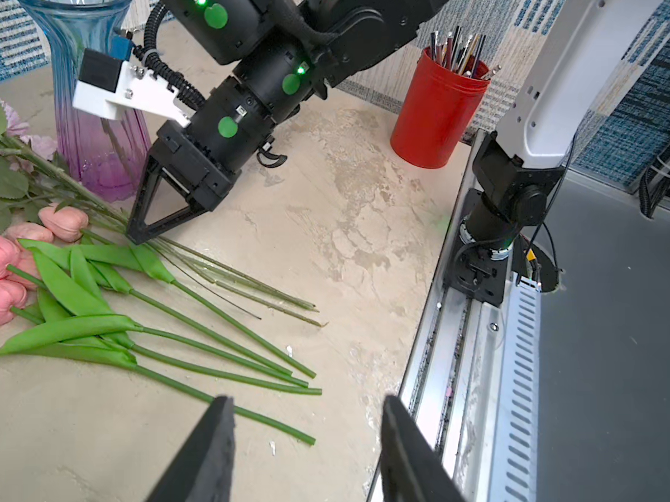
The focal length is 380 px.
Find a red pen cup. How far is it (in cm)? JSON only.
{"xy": [445, 95], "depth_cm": 55.1}
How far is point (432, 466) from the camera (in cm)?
7.4
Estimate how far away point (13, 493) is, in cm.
26.5
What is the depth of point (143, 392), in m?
0.324
